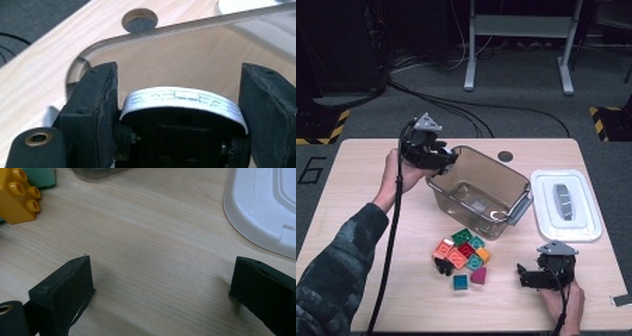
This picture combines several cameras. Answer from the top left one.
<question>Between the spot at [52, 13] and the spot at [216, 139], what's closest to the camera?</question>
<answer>spot at [216, 139]</answer>
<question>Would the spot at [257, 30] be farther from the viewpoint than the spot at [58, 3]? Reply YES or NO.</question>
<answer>NO</answer>
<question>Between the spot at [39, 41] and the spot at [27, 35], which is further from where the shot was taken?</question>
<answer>spot at [27, 35]</answer>
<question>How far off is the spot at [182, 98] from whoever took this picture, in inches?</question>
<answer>3.8</answer>
